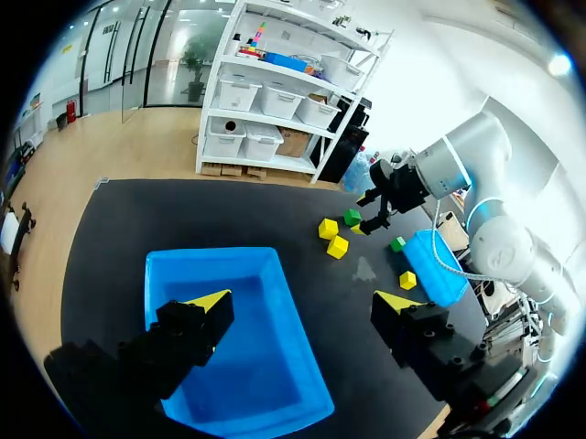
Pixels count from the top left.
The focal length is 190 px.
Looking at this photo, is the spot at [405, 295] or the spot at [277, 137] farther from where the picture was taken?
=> the spot at [277, 137]
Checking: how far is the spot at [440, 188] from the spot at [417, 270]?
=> 27.2 centimetres
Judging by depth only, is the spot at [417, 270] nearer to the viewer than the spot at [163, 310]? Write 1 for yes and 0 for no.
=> 0
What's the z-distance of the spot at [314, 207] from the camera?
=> 46.8 centimetres
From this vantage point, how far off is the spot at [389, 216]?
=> 35.0 centimetres
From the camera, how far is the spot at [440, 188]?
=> 26.6 centimetres
